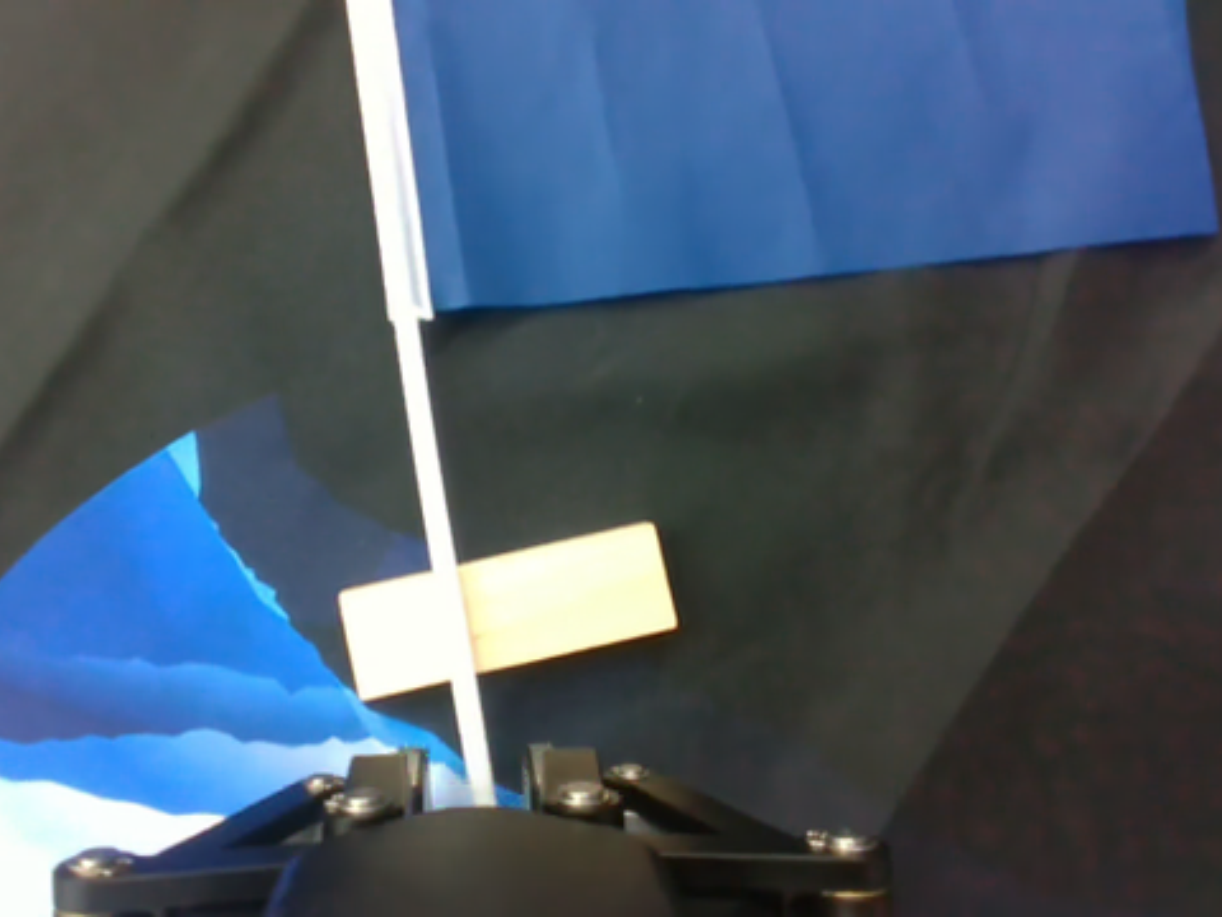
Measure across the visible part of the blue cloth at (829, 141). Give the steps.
Actual size ≈ 19.4 cm
Opposite edges: (415, 154), (1201, 130)
Size in the image = √((1201 − 415)² + (154 − 130)²) = 786 px
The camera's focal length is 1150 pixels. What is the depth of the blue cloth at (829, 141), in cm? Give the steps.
Depth = focal length × actual size / size in the image = 1150 × 19.4 / 786 = 28.4 cm
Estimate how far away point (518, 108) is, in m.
0.279
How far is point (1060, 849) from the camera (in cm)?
27.4
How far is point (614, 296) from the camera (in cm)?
27.8
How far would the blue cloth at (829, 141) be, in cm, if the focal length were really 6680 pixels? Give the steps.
Depth = focal length × actual size / size in the image = 6680 × 19.4 / 786 = 164.9 cm
